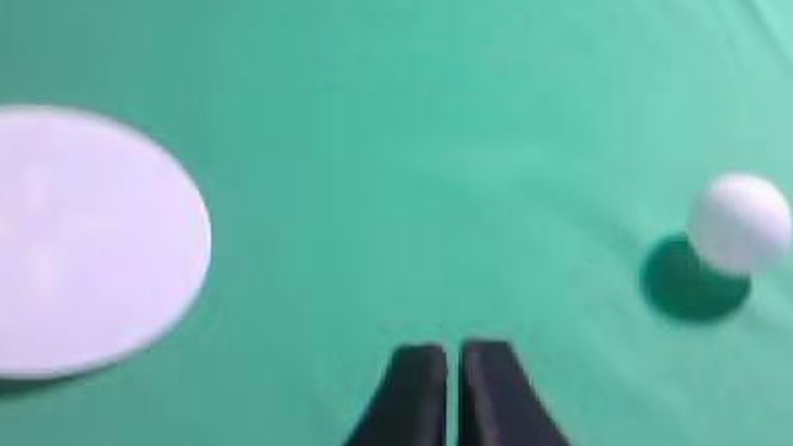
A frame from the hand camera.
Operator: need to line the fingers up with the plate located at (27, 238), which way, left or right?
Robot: It's left for the plate located at (27, 238).
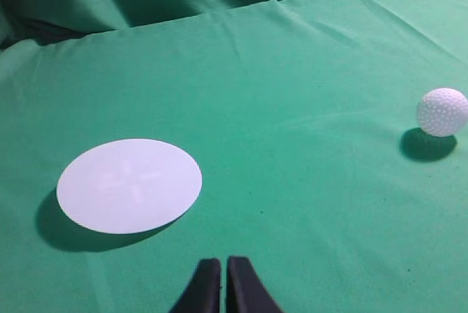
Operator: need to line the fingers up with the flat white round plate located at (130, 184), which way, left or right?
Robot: It's left for the flat white round plate located at (130, 184).
